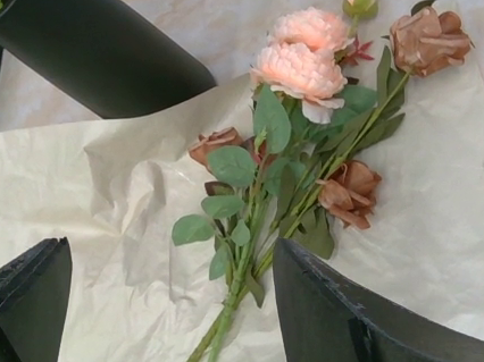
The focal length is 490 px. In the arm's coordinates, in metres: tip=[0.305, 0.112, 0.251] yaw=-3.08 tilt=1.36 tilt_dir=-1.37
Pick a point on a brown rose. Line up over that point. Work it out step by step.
Brown rose: at (430, 40)
Where the gripper would land: (367, 338)
Offset right in the picture ≈ 0.083 m
Offset up in the picture ≈ 0.167 m
Picture right, in the arm's axes = (cos(yaw), sin(yaw)) = (cos(-3.08), sin(-3.08)) = (-0.998, -0.062)
Picture up, in the arm's axes = (-sin(yaw), cos(yaw)) = (0.062, -0.998)
Move = offset right × picture right + offset up × picture up = 0.083 × (-0.998, -0.062) + 0.167 × (0.062, -0.998) = (-0.072, -0.172) m
Target = tip + move = (0.305, 0.112) + (-0.072, -0.172) = (0.233, -0.060) m
Distance to move = √((-0.072)² + (-0.172)²) = 0.186 m
Lined up to begin with (within 0.02 m)? 0.186 ≥ 0.02, so no
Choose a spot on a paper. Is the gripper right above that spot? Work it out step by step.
Paper: at (94, 182)
Where the gripper would land: (367, 338)
Offset right in the picture ≈ -0.204 m
Offset up in the picture ≈ 0.147 m
Picture right, in the arm's axes = (cos(yaw), sin(yaw)) = (cos(-3.08), sin(-3.08)) = (-0.998, -0.062)
Picture up, in the arm's axes = (-sin(yaw), cos(yaw)) = (0.062, -0.998)
Move = offset right × picture right + offset up × picture up = -0.204 × (-0.998, -0.062) + 0.147 × (0.062, -0.998) = (0.213, -0.134) m
Target = tip + move = (0.305, 0.112) + (0.213, -0.134) = (0.518, -0.022) m
Distance to move = √(0.213² + (-0.134)²) = 0.252 m
Lined up (within 0.02 m)? 0.252 ≥ 0.02, so no
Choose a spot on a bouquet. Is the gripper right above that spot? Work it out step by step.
Bouquet: at (292, 182)
Where the gripper would land: (367, 338)
Offset right in the picture ≈ -0.033 m
Offset up in the picture ≈ 0.117 m
Picture right, in the arm's axes = (cos(yaw), sin(yaw)) = (cos(-3.08), sin(-3.08)) = (-0.998, -0.062)
Picture up, in the arm's axes = (-sin(yaw), cos(yaw)) = (0.062, -0.998)
Move = offset right × picture right + offset up × picture up = -0.033 × (-0.998, -0.062) + 0.117 × (0.062, -0.998) = (0.040, -0.115) m
Target = tip + move = (0.305, 0.112) + (0.040, -0.115) = (0.345, -0.003) m
Distance to move = √(0.040² + (-0.115)²) = 0.122 m
Lined up (within 0.02 m)? 0.122 ≥ 0.02, so no
